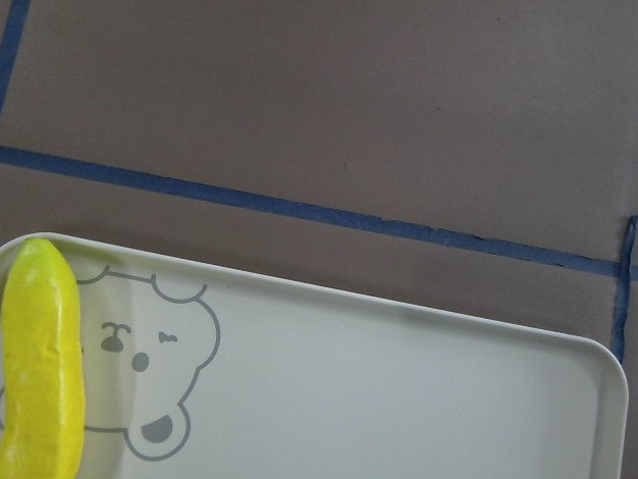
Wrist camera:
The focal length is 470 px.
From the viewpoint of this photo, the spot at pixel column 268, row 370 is 273 millimetres away.
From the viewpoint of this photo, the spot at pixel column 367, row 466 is 275 millimetres away.
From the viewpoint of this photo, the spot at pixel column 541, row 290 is 303 millimetres away.
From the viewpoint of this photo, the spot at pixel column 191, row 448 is 262 millimetres away.
